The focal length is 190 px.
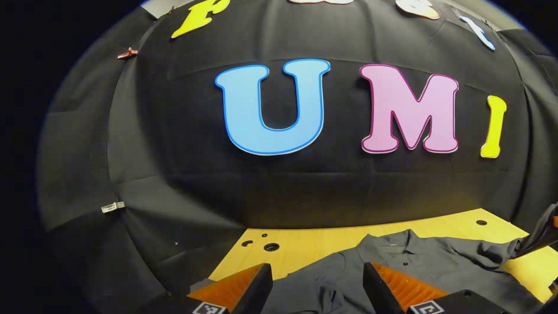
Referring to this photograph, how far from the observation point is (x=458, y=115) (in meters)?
0.405

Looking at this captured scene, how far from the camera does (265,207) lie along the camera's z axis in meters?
0.647

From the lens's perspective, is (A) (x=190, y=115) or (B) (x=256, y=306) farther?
(A) (x=190, y=115)

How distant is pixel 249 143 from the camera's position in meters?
0.556

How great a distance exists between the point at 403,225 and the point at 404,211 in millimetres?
68

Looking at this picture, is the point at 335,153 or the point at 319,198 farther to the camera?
the point at 319,198

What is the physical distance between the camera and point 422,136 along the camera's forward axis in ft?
1.490

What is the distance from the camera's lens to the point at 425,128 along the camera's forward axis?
1.467 feet

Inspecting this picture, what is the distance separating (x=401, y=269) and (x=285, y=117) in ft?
1.887

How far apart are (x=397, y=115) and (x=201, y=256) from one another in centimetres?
91.0

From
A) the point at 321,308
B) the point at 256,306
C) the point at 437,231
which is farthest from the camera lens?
the point at 437,231

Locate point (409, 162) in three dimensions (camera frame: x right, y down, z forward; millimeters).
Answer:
(400, 6, 486)

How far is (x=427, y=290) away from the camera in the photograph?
0.185ft

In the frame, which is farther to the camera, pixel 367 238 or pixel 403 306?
pixel 367 238

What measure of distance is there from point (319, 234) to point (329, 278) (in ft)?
0.831

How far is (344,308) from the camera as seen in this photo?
0.243m

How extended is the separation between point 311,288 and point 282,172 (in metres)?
0.384

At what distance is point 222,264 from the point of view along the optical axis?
485mm

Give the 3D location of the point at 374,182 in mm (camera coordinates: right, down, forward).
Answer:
(302, 88, 536)

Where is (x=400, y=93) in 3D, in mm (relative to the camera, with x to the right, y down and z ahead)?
(337, -227, 442)

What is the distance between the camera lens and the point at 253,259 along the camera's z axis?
505 mm

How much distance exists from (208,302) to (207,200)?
25.19 inches

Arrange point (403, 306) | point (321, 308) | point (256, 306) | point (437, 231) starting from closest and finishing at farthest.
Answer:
point (403, 306) → point (256, 306) → point (321, 308) → point (437, 231)
